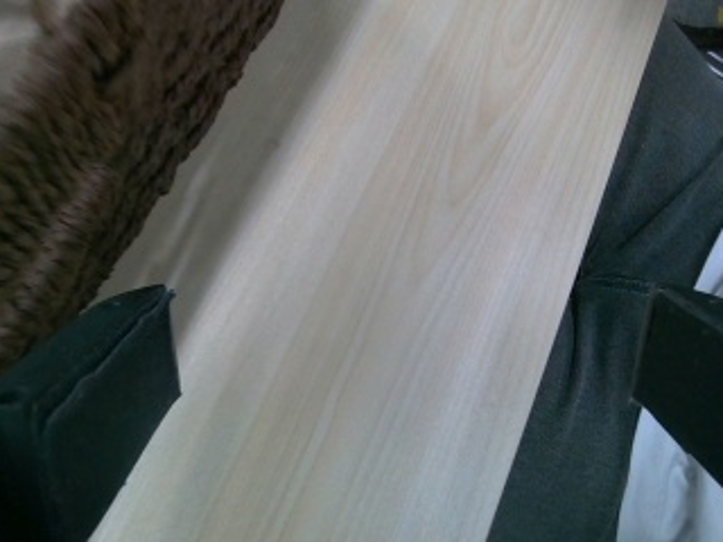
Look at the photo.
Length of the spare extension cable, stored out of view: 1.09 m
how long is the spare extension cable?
The spare extension cable is 1.09 m long.

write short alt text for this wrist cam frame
Close view of a pale wood-grain surface between a brown textured item and dark grey fabric, with dark gripper fingers at the lower edges.

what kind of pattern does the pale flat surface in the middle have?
It has a light wood grain pattern with long streaks and some curved, looping lines.

Distance of the point near x=48, y=193 from the lens in meters?
0.094 m.

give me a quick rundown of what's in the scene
A pale wood-grain board or tabletop runs diagonally through the middle of the frame. A shaggy brown textured item is at the upper left, and dark grey fabric with some white material next to it is on the right. Dark gripper fingers poke in from the left and right edges.

